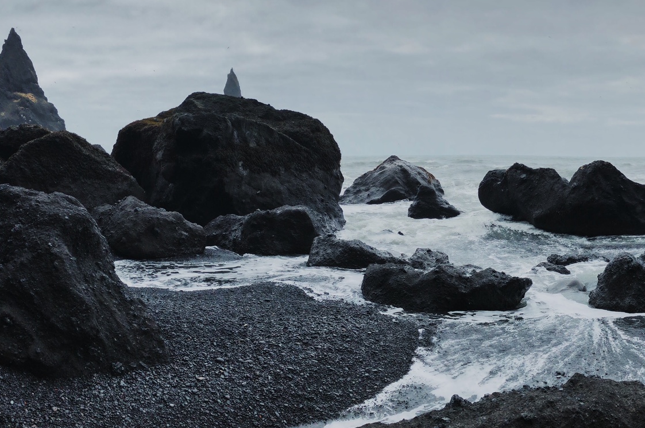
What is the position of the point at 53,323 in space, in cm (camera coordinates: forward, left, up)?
(603, 270, -111)

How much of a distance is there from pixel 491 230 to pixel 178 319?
1396 cm

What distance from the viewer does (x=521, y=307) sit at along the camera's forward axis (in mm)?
10028

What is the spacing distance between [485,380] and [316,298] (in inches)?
142

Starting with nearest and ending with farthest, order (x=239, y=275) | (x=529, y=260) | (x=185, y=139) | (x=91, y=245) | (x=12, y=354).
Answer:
(x=12, y=354) → (x=91, y=245) → (x=239, y=275) → (x=529, y=260) → (x=185, y=139)

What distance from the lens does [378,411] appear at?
6138 mm

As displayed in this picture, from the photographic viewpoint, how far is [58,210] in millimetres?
6751

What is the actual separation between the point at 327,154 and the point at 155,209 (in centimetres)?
803

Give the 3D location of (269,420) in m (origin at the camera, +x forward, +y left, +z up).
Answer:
(5.73, 0.50, -1.93)

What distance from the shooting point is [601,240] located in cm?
1762

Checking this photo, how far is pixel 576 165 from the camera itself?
66.6m

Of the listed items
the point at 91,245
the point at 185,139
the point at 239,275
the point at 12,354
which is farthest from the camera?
the point at 185,139

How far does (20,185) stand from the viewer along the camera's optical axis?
51.5ft

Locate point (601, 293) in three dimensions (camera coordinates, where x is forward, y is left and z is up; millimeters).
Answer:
(10201, -4487, -1280)

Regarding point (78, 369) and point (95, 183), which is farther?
point (95, 183)

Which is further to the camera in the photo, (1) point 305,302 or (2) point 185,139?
(2) point 185,139

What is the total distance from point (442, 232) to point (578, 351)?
38.0ft

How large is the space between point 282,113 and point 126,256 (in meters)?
9.94

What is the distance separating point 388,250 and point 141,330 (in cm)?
980

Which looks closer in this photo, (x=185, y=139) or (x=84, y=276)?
(x=84, y=276)

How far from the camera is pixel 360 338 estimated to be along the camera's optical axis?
7.87 m

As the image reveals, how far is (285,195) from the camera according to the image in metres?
19.1

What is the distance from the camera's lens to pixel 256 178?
18.7m
